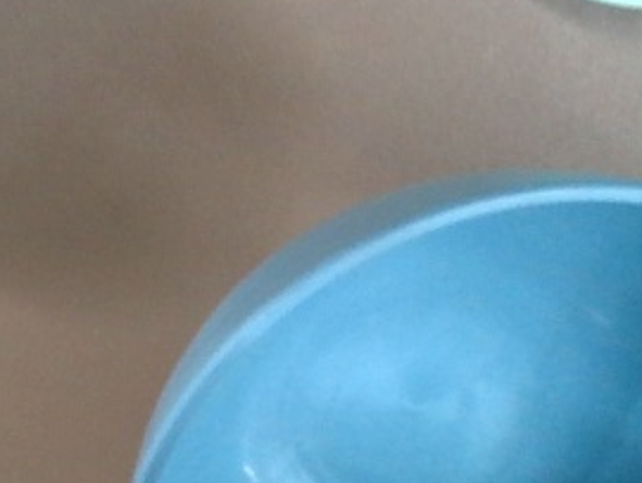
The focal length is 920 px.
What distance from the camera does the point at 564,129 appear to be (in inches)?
13.24

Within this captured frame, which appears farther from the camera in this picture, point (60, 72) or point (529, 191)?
point (60, 72)

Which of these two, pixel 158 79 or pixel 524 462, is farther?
pixel 158 79

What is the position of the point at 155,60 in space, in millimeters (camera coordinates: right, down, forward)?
(-56, -61, 309)

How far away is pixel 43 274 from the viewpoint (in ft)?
1.091

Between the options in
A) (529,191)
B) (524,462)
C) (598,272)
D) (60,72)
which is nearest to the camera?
(529,191)

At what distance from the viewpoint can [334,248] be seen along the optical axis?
0.138 meters

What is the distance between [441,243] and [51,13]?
0.589 ft

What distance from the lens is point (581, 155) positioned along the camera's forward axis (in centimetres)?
34.1

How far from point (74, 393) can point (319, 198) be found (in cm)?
12.3

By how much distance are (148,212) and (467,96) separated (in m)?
0.119

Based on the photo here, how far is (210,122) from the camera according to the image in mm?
320

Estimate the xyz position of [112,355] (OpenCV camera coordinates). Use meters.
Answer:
(-0.080, 0.044, 0.348)

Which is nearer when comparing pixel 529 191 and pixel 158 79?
pixel 529 191

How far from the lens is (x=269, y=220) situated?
33.5cm

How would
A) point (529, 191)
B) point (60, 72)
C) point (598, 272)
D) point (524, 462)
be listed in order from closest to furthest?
point (529, 191) → point (598, 272) → point (524, 462) → point (60, 72)

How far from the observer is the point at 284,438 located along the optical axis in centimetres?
19.8

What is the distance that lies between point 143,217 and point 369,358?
0.156 metres

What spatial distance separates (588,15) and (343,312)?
182mm

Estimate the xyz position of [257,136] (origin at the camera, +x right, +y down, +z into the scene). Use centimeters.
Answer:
(-2.3, -3.7, 32.4)

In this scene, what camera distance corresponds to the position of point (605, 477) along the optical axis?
0.675 ft

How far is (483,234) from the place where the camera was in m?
0.181

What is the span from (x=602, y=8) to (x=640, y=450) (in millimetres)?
172
